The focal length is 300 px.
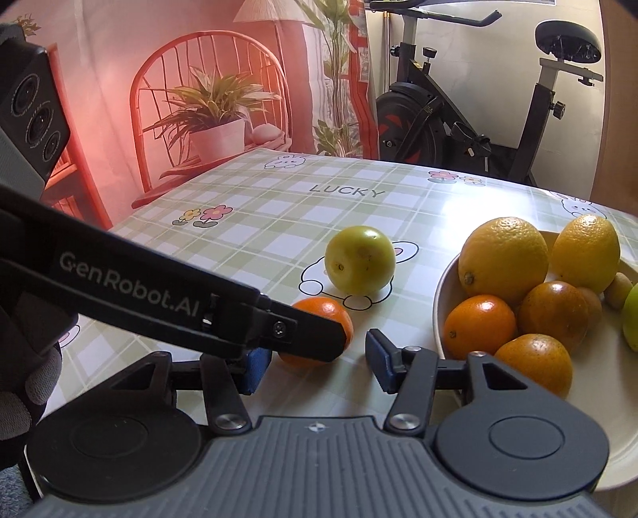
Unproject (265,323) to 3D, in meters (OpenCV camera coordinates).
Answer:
(-0.015, 0.017, 0.085)

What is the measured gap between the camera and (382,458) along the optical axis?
4.5 centimetres

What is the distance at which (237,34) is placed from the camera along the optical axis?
21.19 inches

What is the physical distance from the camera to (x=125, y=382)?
6.6 centimetres

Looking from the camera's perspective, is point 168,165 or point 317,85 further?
point 317,85

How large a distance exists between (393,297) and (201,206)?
0.940 ft

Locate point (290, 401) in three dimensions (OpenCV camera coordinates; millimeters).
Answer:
(-14, 72, 143)

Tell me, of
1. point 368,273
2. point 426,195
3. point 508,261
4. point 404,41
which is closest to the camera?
point 508,261

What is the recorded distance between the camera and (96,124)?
43.7 centimetres

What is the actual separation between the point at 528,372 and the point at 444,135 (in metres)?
1.086

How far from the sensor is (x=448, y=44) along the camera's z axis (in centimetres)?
94.2

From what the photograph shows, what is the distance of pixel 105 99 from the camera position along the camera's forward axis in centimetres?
42.6

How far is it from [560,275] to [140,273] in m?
0.221

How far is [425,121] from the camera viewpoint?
3.125 ft

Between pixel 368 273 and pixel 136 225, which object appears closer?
pixel 368 273

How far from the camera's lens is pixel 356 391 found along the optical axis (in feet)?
0.472

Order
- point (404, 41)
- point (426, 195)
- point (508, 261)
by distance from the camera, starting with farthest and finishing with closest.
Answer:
point (404, 41), point (426, 195), point (508, 261)

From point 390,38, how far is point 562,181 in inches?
41.69

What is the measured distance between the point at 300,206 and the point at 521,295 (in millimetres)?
245

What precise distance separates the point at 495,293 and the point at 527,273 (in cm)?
2.2

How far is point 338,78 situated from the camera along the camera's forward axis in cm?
85.8

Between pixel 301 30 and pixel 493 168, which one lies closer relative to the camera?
pixel 301 30

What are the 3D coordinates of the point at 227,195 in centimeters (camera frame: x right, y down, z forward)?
(-12.2, -9.3, 38.7)
